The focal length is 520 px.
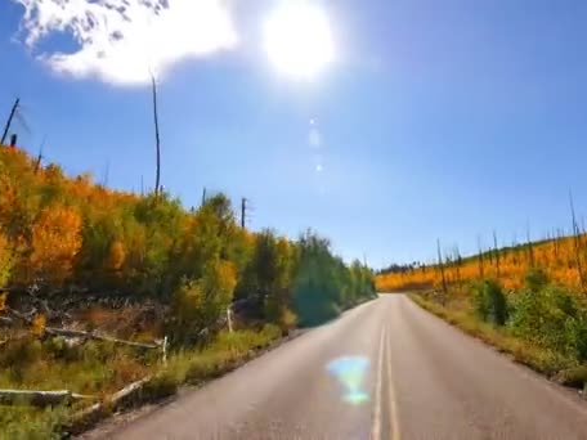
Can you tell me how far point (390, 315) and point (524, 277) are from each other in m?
17.6

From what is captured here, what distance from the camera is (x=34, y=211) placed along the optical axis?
82.9ft

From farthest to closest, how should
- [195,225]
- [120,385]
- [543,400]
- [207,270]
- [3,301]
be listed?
[195,225] → [207,270] → [3,301] → [120,385] → [543,400]

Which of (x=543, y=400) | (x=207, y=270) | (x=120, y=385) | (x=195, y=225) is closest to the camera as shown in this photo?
(x=543, y=400)

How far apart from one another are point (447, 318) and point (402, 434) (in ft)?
110

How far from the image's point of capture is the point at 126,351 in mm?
17604

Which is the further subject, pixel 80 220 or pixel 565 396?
pixel 80 220

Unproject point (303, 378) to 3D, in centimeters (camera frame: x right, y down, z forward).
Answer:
(28, 439, 1427)

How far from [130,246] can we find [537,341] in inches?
861

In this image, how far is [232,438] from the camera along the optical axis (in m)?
8.23

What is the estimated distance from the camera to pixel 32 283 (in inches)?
946

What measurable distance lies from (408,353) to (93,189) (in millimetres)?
33072

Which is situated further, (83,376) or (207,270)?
(207,270)

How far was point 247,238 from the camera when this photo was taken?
4539 cm

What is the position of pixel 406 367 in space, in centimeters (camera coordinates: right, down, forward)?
(353, 461, 1596)

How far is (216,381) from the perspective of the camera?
14433mm

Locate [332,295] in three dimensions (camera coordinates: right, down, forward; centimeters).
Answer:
(462, 878, 6001)

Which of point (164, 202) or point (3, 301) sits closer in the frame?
point (3, 301)

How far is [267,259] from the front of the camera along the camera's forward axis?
4106 cm

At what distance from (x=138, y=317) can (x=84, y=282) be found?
18.8 ft

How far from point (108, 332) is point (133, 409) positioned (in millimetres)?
11390

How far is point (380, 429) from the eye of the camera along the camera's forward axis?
8.57 m

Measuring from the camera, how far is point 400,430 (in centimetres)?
843
